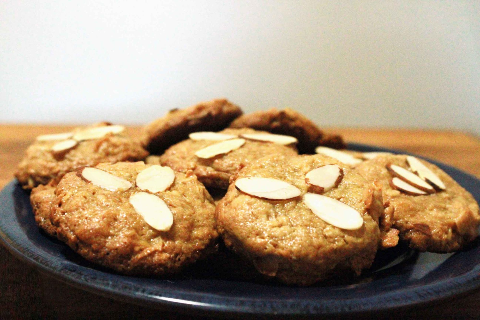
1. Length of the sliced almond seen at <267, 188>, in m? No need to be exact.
Around 0.02 m.
